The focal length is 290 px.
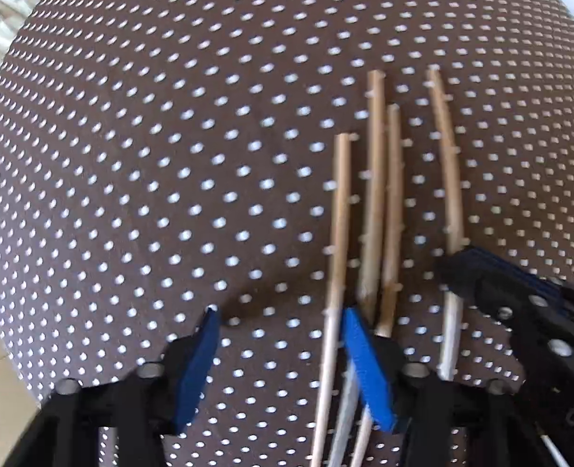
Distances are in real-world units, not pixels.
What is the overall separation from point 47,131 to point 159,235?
8.3 centimetres

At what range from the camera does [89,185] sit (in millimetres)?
100

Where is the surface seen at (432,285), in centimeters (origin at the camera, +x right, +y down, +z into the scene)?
(5.7, 2.0, 10.3)

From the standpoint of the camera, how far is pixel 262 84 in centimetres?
9.8

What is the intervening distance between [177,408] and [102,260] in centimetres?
7.0

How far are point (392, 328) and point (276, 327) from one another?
0.147 feet

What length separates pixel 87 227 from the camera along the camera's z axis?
100mm

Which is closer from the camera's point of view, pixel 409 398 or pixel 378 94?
pixel 409 398

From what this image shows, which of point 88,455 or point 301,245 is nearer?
point 88,455

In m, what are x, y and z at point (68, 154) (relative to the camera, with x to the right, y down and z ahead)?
(-0.097, -0.036, 0.099)

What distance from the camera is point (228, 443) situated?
0.349 ft

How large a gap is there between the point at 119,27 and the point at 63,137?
0.192 feet

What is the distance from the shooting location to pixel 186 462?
10.6 centimetres

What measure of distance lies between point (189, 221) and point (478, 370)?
14.3 cm

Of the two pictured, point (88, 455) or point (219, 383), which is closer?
point (88, 455)

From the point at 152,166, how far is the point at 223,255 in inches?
1.72

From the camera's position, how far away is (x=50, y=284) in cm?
10.2

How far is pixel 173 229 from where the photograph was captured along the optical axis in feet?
0.331

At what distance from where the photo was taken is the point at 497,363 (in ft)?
0.343

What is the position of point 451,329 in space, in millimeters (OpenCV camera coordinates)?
(68, 39, 102)

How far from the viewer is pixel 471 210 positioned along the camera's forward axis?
10.1 centimetres
